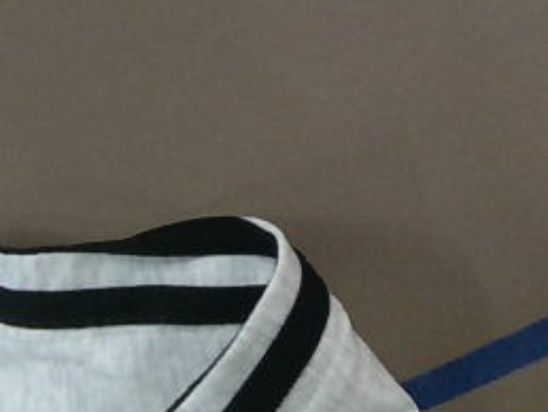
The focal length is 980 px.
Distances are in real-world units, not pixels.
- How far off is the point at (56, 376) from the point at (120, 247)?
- 4.5 centimetres
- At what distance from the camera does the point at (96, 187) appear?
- 29.2 centimetres
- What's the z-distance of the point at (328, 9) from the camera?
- 26.9 centimetres
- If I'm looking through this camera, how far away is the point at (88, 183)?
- 29.3 centimetres
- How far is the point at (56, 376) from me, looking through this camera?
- 29.8 centimetres
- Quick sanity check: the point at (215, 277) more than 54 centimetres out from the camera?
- No
